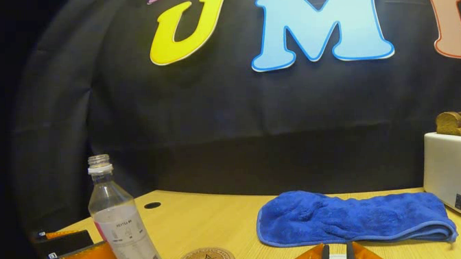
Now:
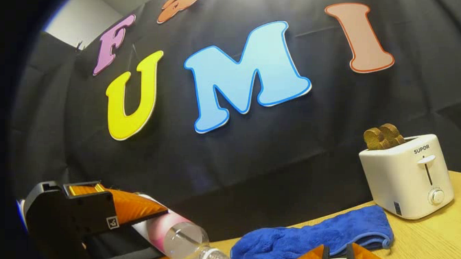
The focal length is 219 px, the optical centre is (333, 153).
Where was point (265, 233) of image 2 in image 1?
[306, 198]
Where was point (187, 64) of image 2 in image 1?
[259, 2]
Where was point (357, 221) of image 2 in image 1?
[419, 206]
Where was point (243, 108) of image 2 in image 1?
[314, 56]
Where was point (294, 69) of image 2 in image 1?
[379, 31]
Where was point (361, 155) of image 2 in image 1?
[428, 136]
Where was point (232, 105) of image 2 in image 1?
[301, 49]
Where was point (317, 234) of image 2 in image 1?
[369, 211]
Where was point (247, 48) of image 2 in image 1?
[330, 0]
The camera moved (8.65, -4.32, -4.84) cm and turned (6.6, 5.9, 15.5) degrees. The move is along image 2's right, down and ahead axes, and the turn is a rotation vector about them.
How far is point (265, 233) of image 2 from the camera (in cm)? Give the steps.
Match in image 1: (306, 198)
Lens distortion: too large to triangulate
Estimated depth ~ 42.5 cm
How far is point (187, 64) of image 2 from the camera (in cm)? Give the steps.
Match in image 1: (259, 2)
Lens distortion: too large to triangulate
Estimated depth ~ 56.7 cm
